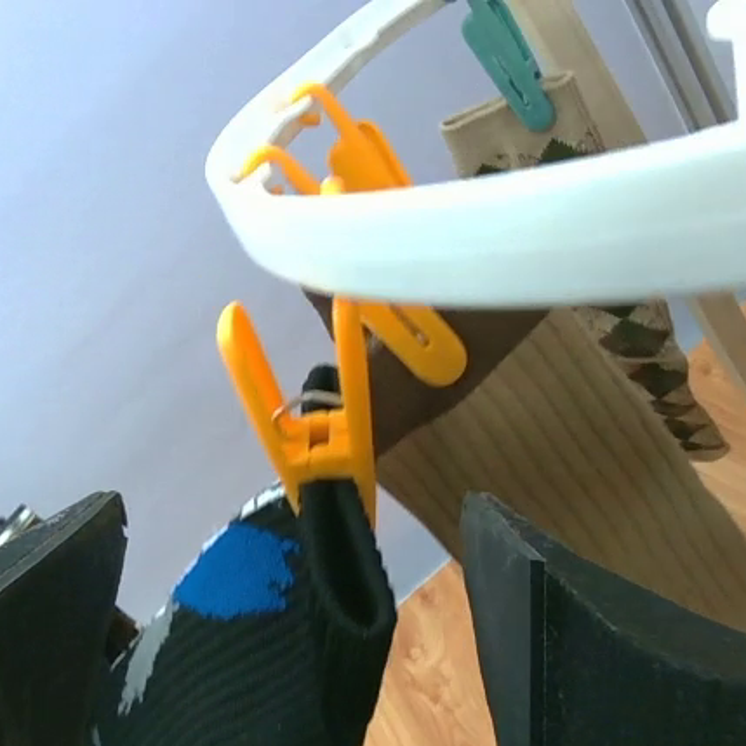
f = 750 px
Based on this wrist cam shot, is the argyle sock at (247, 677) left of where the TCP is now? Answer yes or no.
Yes.
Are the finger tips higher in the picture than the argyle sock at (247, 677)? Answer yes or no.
Yes.
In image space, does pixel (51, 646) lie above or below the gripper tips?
Below.
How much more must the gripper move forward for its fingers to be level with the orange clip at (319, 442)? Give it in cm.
2.8 cm.
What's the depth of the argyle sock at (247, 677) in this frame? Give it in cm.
18.4 cm.
